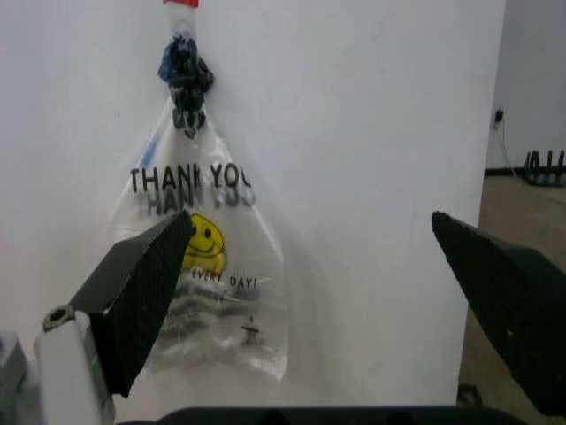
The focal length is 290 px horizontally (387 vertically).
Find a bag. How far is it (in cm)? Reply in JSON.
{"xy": [226, 316], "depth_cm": 52.9}
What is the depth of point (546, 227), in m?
1.654
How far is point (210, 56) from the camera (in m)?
0.468
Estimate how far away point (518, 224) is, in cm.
169.3
